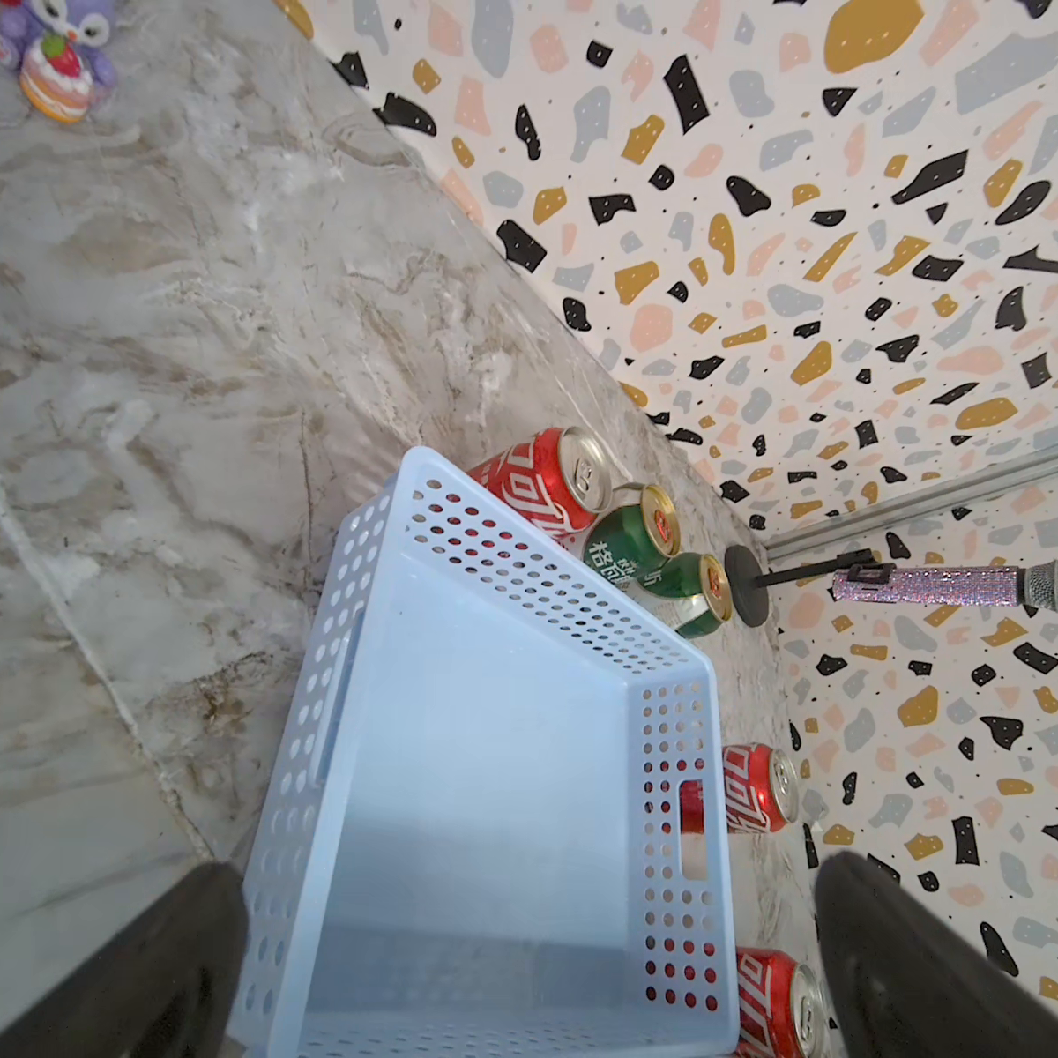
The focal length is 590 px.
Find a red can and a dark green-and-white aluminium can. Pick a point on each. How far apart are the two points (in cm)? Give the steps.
Red can: at (547, 475), depth ≈ 34.3 cm
Dark green-and-white aluminium can: at (682, 592), depth ≈ 45.0 cm
Difference in the image plane ≈ 12.7 cm
Depth difference = 45.0 - 34.3 = 10.7 cm
Distance = sqrt(difference in the image plane^2 + depth difference^2) = sqrt(12.7^2 + 10.7^2) = 16.6 cm
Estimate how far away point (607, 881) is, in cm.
44.7
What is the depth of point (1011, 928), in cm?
68.1
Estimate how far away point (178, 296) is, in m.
0.311
